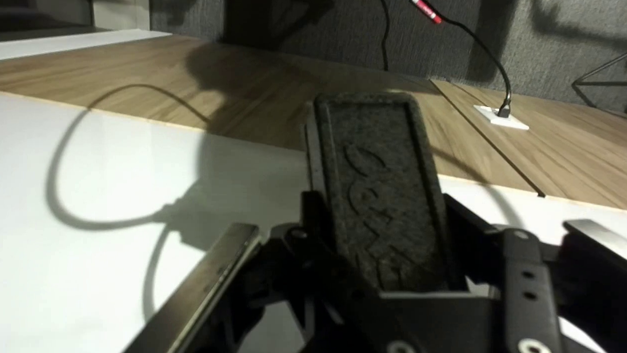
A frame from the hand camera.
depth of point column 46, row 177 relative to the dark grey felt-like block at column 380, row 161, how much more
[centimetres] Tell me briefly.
20.0 centimeters, approximately.
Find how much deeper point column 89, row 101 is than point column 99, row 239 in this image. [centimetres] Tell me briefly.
Point column 89, row 101 sits 28.1 centimeters further back.
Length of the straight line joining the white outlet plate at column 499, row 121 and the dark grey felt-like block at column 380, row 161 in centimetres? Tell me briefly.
About 80.6 centimeters apart.
